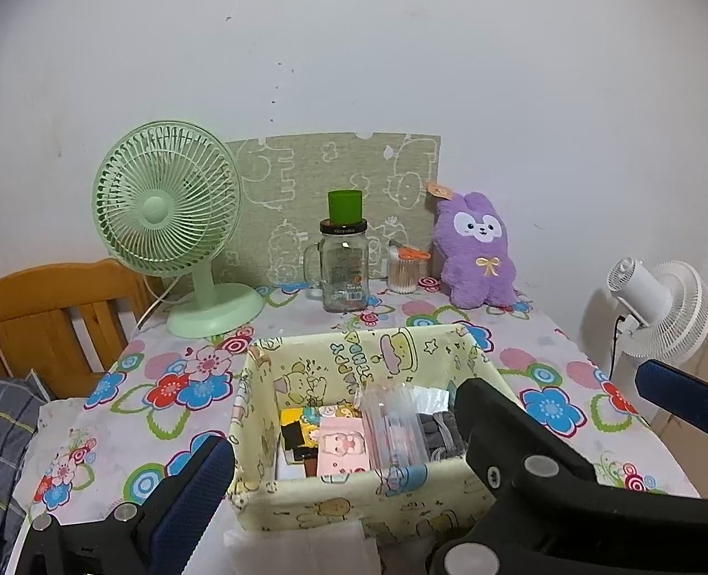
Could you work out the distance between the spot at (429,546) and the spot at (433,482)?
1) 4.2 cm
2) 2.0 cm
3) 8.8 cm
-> 3) 8.8 cm
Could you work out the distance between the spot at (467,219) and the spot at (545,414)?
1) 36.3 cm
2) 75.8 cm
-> 1) 36.3 cm
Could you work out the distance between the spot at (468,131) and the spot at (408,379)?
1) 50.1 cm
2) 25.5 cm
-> 1) 50.1 cm
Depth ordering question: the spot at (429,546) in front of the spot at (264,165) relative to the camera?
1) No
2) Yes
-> 2) Yes
